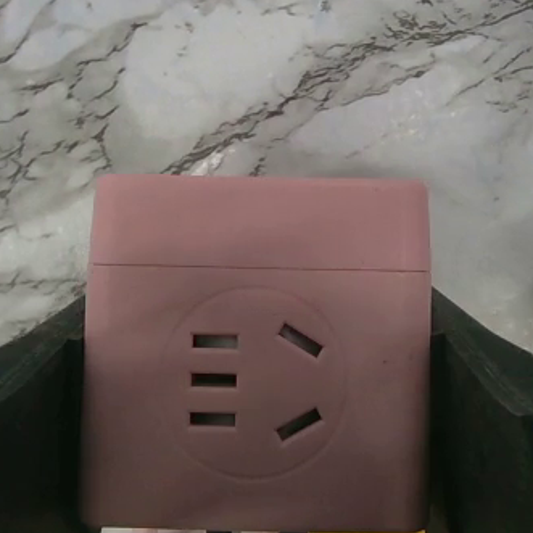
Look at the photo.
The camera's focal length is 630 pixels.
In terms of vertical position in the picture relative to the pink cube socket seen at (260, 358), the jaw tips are further up.
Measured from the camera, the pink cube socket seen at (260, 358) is 102 mm away.
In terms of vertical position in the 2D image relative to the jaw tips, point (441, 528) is further down.
